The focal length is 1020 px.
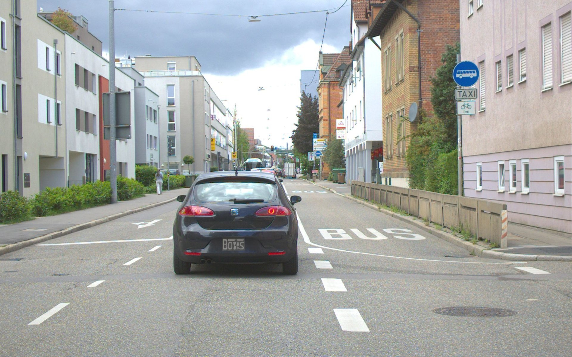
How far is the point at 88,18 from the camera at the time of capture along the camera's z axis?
238 ft

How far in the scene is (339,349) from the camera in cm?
861

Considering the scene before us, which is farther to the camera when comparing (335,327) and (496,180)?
(496,180)

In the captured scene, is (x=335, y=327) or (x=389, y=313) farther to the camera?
(x=389, y=313)

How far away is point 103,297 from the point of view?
38.9 feet

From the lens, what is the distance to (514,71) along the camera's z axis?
25.1 metres

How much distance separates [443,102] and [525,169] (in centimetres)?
1292

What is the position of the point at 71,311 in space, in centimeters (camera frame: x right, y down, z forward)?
(-228, 145, 1094)

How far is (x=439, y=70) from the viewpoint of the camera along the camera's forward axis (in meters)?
43.0

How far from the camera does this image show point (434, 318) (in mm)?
10365

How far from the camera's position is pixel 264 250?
13176 millimetres

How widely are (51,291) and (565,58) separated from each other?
1230 centimetres

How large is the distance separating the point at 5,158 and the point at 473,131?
2282 centimetres

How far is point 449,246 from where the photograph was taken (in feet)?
68.5

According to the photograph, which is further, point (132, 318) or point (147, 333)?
point (132, 318)

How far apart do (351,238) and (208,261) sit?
32.3 feet

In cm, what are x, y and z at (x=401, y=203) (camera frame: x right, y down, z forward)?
(401, 97, 3482)

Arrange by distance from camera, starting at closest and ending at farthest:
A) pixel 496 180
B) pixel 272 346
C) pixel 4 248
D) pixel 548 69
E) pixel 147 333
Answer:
1. pixel 272 346
2. pixel 147 333
3. pixel 4 248
4. pixel 548 69
5. pixel 496 180

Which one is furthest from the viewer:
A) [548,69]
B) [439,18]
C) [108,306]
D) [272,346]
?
[439,18]

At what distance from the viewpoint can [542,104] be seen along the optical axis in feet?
73.9

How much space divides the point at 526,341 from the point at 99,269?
8299mm

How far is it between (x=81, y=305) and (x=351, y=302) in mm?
3021

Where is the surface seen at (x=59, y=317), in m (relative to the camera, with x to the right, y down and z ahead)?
(-2.29, 1.44, 10.41)
